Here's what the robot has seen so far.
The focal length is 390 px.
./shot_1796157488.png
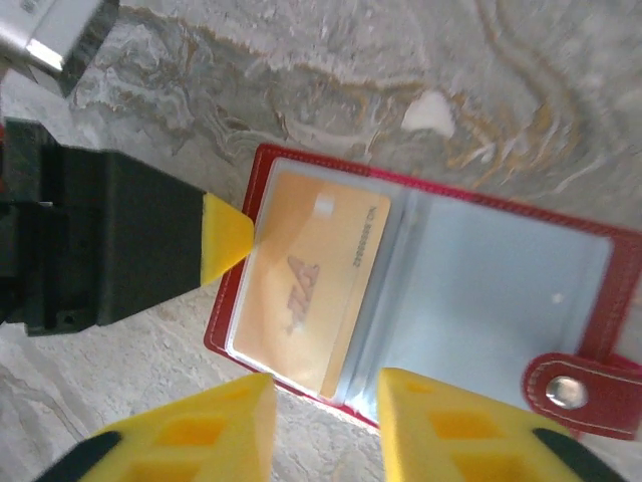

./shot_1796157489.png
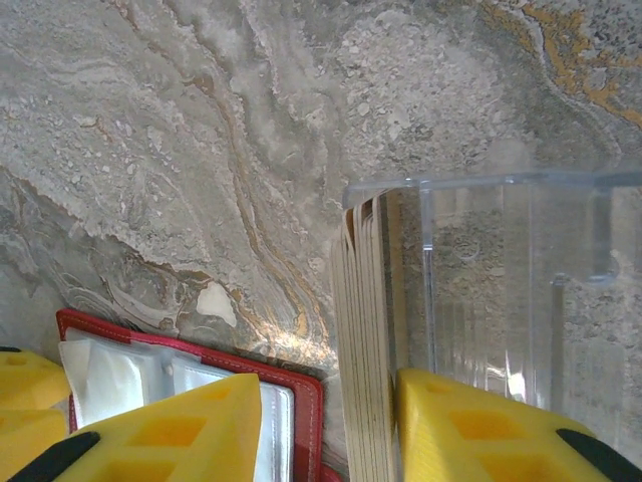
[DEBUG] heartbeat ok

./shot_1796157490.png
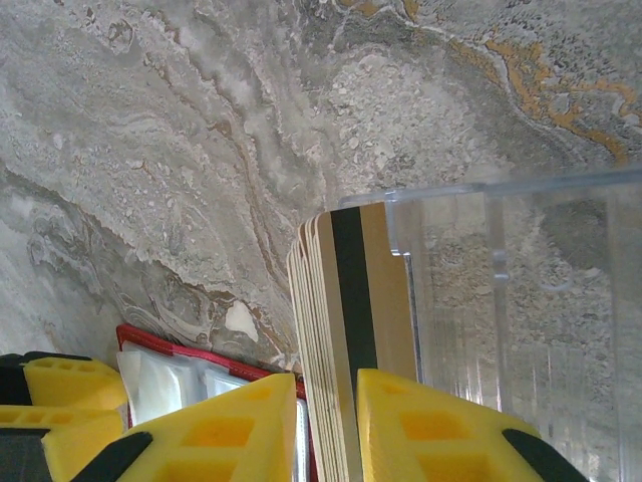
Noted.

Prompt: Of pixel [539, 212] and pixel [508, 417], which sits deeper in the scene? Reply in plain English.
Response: Farther: pixel [539, 212]

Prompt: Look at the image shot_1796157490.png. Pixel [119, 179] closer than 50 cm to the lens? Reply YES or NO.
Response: YES.

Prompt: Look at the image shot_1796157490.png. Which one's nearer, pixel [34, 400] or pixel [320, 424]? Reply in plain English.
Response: That's pixel [320, 424].

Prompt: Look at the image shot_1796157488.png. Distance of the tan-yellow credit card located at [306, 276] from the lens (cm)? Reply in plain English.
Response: Depth: 16.7 cm.

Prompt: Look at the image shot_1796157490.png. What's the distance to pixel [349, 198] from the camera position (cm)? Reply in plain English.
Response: 14.8 cm, roughly.

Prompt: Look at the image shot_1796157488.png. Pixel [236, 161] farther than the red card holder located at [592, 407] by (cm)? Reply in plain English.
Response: I'd say 7.6 cm.

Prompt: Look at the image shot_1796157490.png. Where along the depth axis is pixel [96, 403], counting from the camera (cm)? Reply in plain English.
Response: Close to 24.5 cm.

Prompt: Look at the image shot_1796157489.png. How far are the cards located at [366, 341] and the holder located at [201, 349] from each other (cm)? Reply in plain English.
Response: They're about 10.6 cm apart.

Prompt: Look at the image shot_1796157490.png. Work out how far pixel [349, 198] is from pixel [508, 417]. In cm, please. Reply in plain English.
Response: It's about 9.6 cm.

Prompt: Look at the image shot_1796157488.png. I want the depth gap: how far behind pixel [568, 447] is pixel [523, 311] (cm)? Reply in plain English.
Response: Around 8.7 cm deeper.

